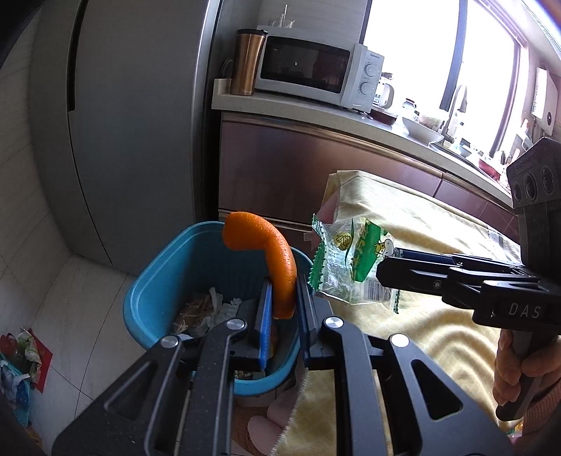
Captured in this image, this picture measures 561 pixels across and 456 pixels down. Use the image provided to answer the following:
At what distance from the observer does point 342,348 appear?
6.5cm

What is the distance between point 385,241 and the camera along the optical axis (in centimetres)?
13.2

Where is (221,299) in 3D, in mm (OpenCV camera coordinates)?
(-107, 127, 351)

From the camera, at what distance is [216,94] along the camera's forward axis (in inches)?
18.02

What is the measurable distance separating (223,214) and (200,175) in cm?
17.4

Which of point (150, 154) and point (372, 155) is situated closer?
point (150, 154)

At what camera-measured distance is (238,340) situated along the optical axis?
0.074m

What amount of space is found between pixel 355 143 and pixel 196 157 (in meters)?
0.425

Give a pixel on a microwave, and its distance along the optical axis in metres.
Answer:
(315, 71), 0.559 metres

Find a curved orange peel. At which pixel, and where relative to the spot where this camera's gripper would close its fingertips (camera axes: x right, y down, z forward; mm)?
[276,260], offset (-4, -16, -10)

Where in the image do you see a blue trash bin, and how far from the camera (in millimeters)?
(157, 280), 223 millimeters

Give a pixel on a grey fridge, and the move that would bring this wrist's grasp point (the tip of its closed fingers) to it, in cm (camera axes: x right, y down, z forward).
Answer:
(122,122), offset (-43.3, -31.6, 27.7)

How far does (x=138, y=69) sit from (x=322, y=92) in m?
0.552

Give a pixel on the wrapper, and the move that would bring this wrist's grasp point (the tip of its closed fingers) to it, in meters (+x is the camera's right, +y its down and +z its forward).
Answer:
[350, 263], offset (0.044, -0.011, 0.003)

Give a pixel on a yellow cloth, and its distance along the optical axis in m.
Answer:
(421, 245), 0.257 m

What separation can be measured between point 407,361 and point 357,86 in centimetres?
73.7

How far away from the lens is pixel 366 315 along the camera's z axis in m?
0.161

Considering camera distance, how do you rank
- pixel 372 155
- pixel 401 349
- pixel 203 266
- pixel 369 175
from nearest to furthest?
pixel 401 349, pixel 203 266, pixel 369 175, pixel 372 155

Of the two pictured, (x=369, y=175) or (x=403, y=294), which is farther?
(x=369, y=175)

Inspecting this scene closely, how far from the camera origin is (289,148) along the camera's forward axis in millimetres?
557

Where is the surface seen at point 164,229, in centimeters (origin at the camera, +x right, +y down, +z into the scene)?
(-39.2, 0.8, 63.6)

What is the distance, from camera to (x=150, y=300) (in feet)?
0.696

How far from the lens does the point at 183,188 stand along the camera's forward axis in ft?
1.782
